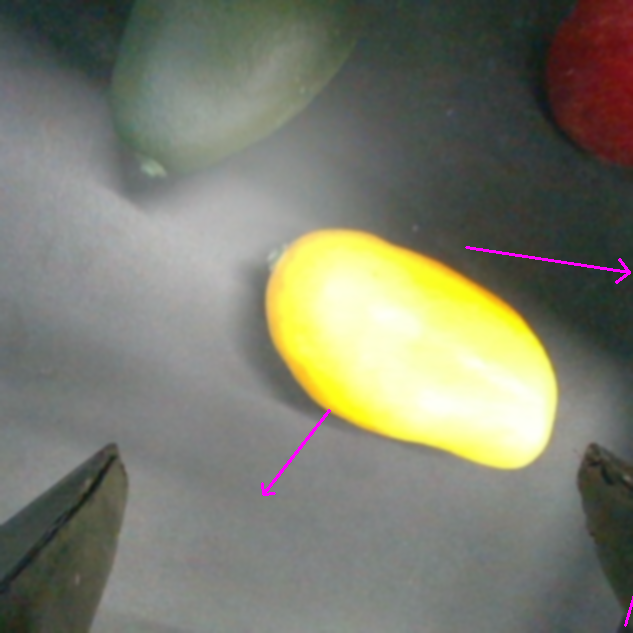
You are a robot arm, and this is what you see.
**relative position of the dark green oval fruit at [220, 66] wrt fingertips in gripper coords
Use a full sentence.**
The gripper-frame move from the fingertips to the dark green oval fruit at [220, 66] is 1.1 in to the left, 2.3 in up and 3.2 in forward.

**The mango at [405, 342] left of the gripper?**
No

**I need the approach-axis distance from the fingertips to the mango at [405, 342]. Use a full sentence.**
The mango at [405, 342] lies ahead of the gripper tips, along the gripper axis, by 2.7 in.

